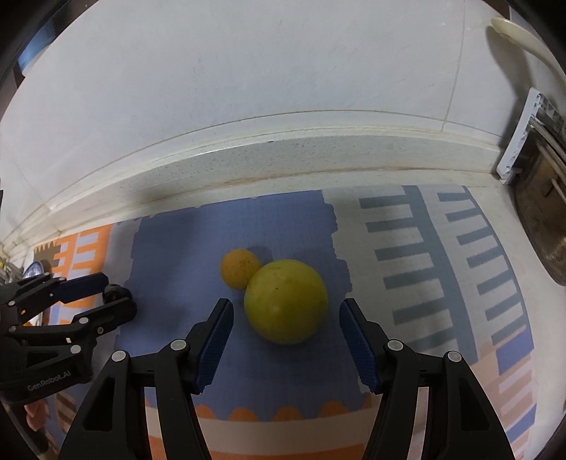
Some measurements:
**How far off is the surface at <282, 65> from whoever took this picture, in centimeters?**
13

**How far does the camera sit from the surface at <348, 232>, in centimeters?**
17

**Out of the surface at <292, 415> and the surface at <170, 194>, which one is the farther away?**
surface at <170, 194>

**Which object, the surface at <440, 156> or the yellow-green fruit @ <286, 301>, has more distance to the camera?**
surface at <440, 156>

**Depth to the surface at <168, 224>, please. (in centimeters)**
19

**Estimate how far the yellow-green fruit @ <286, 301> lies from the surface at <170, 194> in the physical scene. (in centimeters)**
19

**Compute the depth of the surface at <255, 224> in camera coordinates. (in centimeters)**
18

